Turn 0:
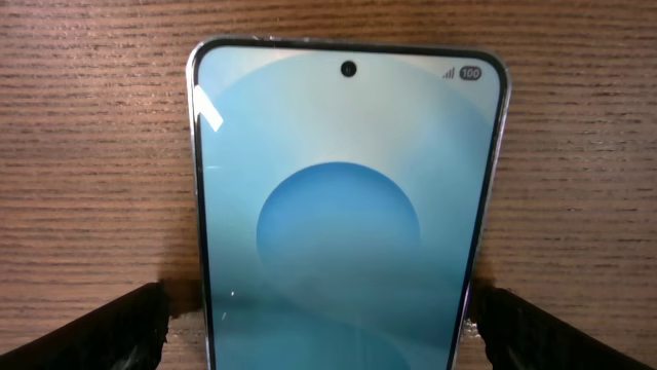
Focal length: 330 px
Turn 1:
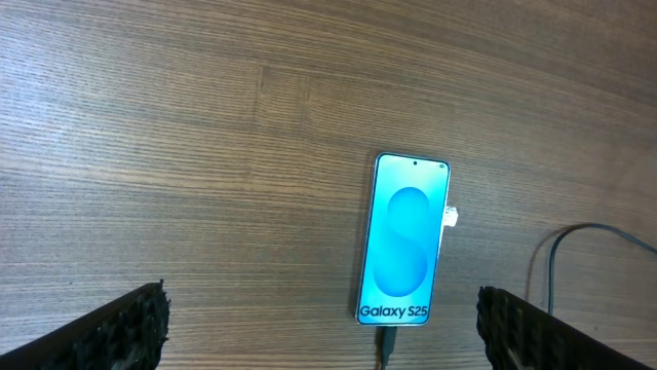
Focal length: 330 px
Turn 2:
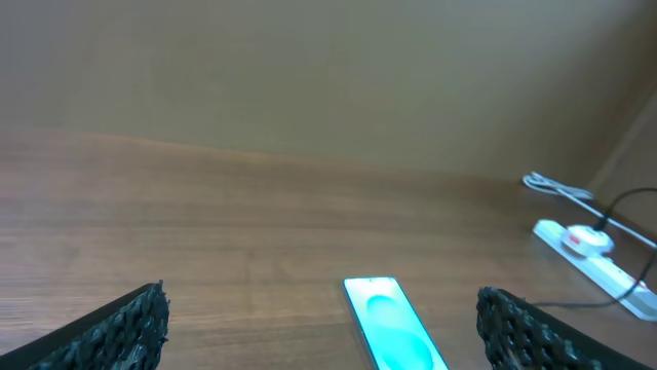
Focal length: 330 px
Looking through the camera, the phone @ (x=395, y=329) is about 32.9 centimeters away.
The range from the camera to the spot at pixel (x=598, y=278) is 51.4 centimeters.
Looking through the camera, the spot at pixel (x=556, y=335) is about 6.8 centimeters away.
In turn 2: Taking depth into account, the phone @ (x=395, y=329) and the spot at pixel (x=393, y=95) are 45.5 centimeters apart.
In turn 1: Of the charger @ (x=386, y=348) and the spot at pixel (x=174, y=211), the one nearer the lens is the spot at pixel (x=174, y=211).
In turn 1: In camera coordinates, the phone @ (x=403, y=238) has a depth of 28.3 centimeters.
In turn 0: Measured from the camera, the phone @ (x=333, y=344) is 9.2 centimeters away.
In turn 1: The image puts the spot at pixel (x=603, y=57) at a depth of 34.3 centimeters.
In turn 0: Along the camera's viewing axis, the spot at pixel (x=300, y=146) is 7.7 centimeters out.
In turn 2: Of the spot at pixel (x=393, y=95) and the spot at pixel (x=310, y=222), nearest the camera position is the spot at pixel (x=310, y=222).
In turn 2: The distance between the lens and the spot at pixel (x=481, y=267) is 47.8 centimeters.
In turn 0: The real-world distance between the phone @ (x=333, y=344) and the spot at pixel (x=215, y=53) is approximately 8.0 centimeters.
